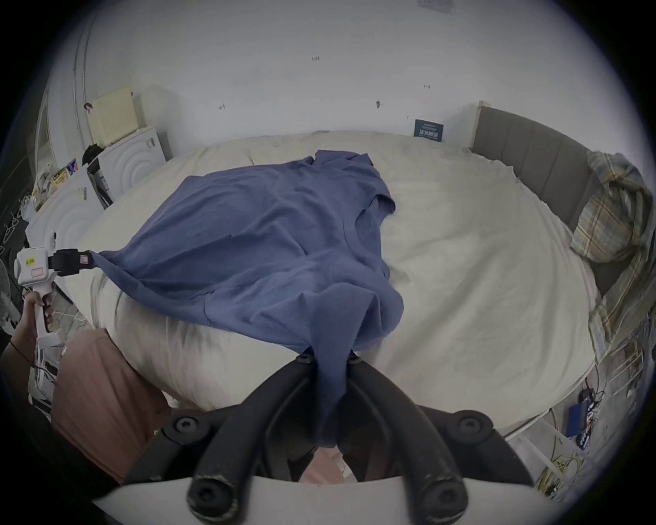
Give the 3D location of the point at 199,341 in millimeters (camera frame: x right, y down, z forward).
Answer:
(-168, 103, 204)

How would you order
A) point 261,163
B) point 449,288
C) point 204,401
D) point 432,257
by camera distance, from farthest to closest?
point 261,163 > point 432,257 > point 449,288 > point 204,401

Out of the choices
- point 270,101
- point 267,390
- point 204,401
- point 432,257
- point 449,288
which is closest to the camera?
point 267,390

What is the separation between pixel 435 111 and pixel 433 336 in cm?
121.5

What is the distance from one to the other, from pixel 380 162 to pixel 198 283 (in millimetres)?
544

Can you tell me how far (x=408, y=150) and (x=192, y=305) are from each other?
795 mm

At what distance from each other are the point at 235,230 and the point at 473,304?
1.213ft

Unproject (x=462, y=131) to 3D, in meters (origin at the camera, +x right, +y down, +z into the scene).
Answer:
(0.811, -0.788, 0.806)

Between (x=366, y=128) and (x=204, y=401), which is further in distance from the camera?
(x=366, y=128)

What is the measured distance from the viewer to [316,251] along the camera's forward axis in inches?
10.34

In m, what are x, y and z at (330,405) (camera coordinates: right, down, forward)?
(0.001, 0.070, 0.078)

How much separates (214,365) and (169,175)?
923 mm

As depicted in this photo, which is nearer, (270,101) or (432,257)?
(432,257)

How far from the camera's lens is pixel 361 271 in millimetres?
205

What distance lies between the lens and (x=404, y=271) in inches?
9.70

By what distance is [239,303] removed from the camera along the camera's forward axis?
20.2 cm

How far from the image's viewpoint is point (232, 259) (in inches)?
10.02

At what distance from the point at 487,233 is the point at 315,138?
30.21 inches

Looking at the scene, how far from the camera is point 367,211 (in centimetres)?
32.3

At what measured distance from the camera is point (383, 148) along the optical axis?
24.78 inches

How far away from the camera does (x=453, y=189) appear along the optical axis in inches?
15.73

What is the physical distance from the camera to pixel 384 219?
0.33 meters

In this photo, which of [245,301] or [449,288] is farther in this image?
[449,288]
